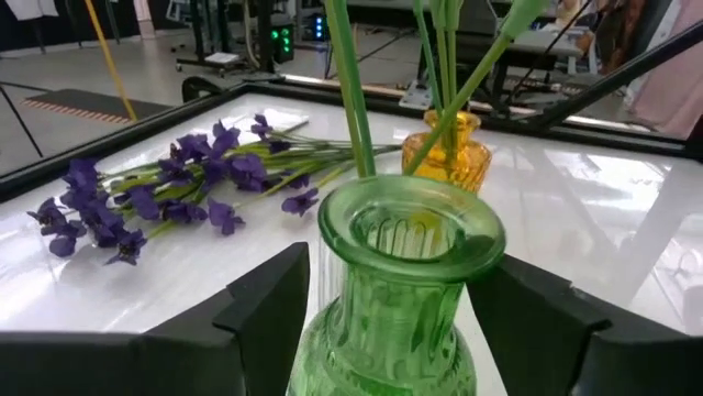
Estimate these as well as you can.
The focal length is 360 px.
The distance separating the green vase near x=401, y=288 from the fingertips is 3 centimetres.
